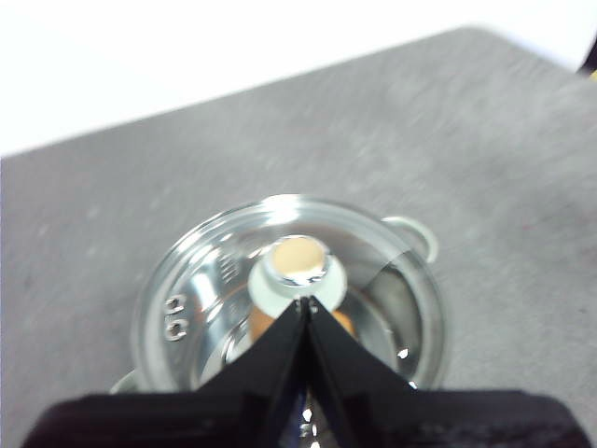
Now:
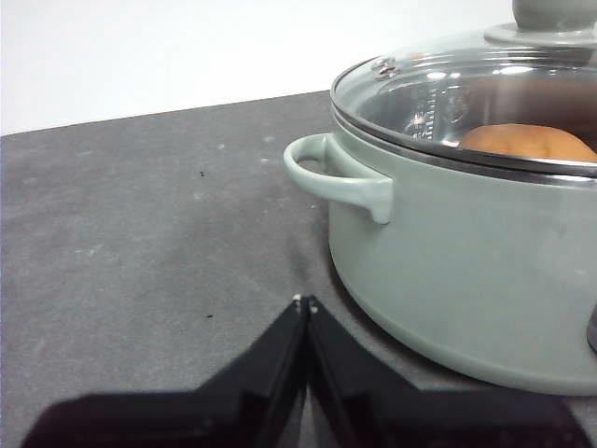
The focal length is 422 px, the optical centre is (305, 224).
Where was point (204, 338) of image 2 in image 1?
out of view
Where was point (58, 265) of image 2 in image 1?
out of view
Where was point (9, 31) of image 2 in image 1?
out of view
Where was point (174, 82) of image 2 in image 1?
out of view
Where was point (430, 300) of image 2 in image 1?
out of view
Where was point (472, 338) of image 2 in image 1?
out of view
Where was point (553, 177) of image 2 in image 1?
out of view
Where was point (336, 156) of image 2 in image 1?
hidden
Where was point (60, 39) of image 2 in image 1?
out of view
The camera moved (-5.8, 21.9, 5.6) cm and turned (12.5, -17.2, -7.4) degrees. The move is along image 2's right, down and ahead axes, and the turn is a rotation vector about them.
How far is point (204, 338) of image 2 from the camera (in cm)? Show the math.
In image 1: out of view, so can't triangulate
Estimated depth ≈ 29.0 cm
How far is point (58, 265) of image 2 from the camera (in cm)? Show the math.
In image 1: out of view, so can't triangulate
Estimated depth ≈ 37.1 cm
